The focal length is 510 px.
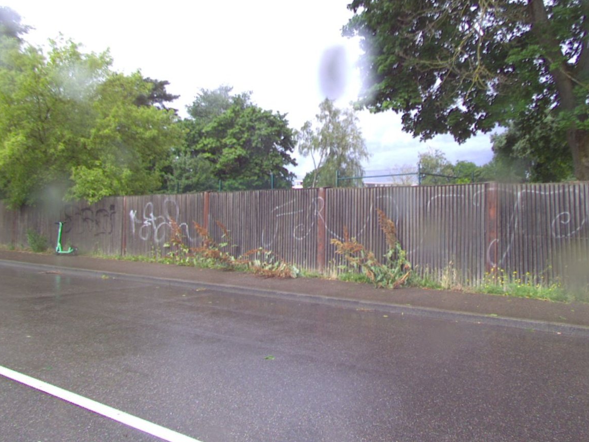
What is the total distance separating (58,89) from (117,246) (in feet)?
20.0

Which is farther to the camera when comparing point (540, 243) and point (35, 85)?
point (35, 85)

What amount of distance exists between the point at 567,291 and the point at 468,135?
10.3 meters

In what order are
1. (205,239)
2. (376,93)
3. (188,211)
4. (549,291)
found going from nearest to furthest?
(549,291)
(205,239)
(188,211)
(376,93)

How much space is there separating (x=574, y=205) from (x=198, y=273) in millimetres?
8570

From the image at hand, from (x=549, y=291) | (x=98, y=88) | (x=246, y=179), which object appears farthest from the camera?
(x=246, y=179)

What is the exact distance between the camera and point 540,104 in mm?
16600

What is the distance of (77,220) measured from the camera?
61.6 feet

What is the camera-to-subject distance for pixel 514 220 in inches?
373

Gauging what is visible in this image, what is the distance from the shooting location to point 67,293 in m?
19.1

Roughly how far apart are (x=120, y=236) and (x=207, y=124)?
5381 cm

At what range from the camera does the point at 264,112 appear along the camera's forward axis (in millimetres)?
68426

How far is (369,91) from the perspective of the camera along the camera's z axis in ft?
55.0

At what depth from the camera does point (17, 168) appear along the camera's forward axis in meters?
18.3

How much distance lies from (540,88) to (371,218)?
30.5 ft

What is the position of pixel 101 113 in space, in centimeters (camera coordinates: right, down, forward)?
(-694, -376, 1831)

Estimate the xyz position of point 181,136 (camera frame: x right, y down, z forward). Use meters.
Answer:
(-5.14, -3.75, 23.22)

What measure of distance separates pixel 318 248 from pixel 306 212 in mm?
934

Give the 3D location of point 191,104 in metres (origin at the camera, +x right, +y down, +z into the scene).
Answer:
(-14.74, -16.25, 72.72)

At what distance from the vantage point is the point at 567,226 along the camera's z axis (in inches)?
351

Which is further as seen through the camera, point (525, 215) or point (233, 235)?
point (233, 235)

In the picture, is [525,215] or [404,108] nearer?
[525,215]

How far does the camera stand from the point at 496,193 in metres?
9.71
